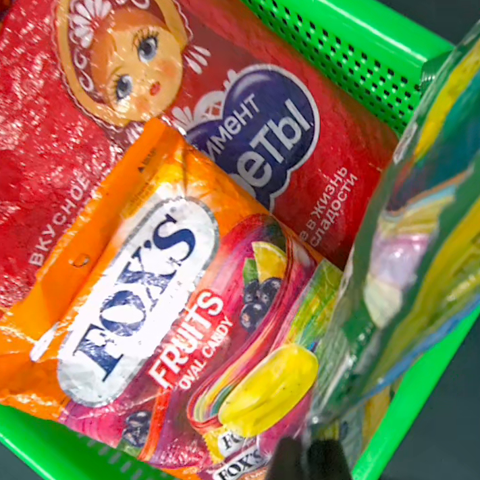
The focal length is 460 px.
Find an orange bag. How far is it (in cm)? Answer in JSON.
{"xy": [156, 343], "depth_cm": 20.4}
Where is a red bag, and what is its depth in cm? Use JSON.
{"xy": [119, 40], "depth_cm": 21.4}
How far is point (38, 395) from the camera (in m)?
0.206
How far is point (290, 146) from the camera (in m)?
0.219
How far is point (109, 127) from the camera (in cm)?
22.2
